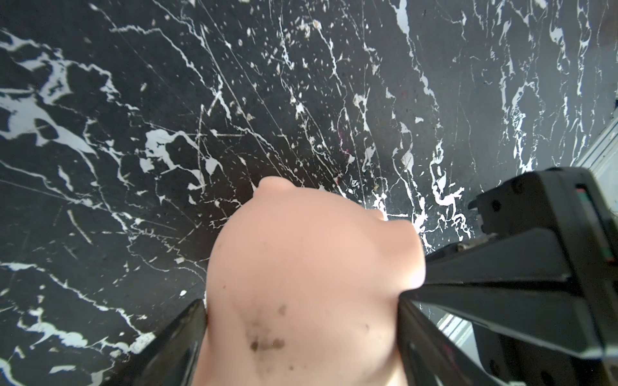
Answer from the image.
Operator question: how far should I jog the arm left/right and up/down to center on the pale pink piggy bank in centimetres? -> 0.4 cm right, then 2.5 cm up
